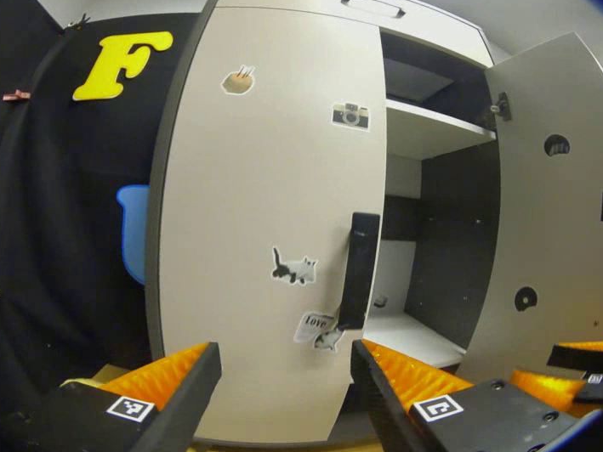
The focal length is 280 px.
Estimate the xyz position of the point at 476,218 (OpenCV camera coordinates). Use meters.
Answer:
(0.325, -0.012, 0.430)

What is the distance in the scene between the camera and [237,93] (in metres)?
0.28

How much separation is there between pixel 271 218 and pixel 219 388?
27.3cm

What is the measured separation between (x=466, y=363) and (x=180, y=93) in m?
0.65

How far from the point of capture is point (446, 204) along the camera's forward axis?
52.9 cm

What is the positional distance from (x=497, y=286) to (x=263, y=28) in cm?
56.0

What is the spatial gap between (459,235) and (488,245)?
9.0 centimetres

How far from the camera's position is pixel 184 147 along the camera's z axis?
274 mm

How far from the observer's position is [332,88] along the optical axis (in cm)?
29.3

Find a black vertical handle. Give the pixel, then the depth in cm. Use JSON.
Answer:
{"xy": [359, 269], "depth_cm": 27.4}

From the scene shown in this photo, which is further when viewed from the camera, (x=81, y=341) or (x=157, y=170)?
(x=81, y=341)

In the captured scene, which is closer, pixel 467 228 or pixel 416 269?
pixel 467 228

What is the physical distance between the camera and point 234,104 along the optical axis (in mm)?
279

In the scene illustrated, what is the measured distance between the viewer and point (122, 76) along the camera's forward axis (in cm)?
56.4

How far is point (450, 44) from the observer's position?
0.31 m

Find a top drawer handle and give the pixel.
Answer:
(373, 5)

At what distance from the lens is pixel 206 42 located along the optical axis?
267 mm

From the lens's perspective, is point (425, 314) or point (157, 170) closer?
point (157, 170)

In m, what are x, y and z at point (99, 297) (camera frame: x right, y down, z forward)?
(-0.581, 0.245, 0.604)
